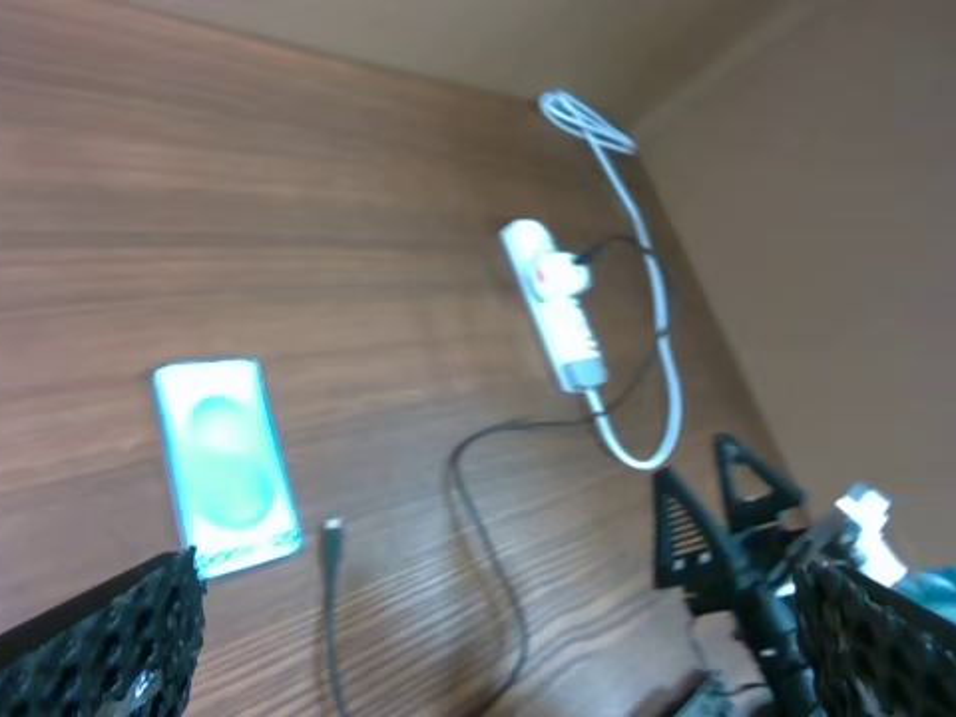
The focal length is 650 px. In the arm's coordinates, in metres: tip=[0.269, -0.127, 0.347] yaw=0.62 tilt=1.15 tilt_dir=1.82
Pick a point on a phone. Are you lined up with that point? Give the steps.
Phone: pixel (226, 467)
Where the gripper would land if it went straight down: (74, 709)
Offset right in the picture ≈ 0.041 m
Offset up in the picture ≈ 0.147 m
Picture right, in the arm's axes = (cos(yaw), sin(yaw)) = (cos(0.62), sin(0.62)) = (0.814, 0.581)
Picture up, in the arm's axes = (-sin(yaw), cos(yaw)) = (-0.581, 0.814)
Move = offset right × picture right + offset up × picture up = 0.041 × (0.814, 0.581) + 0.147 × (-0.581, 0.814) = (-0.052, 0.143) m
New position = tip + move = (0.269, -0.127) + (-0.052, 0.143) = (0.217, 0.016) m
Distance to move = √((-0.052)² + 0.143²) = 0.152 m
Lined up (within 0.02 m)? 0.152 ≥ 0.02, so no
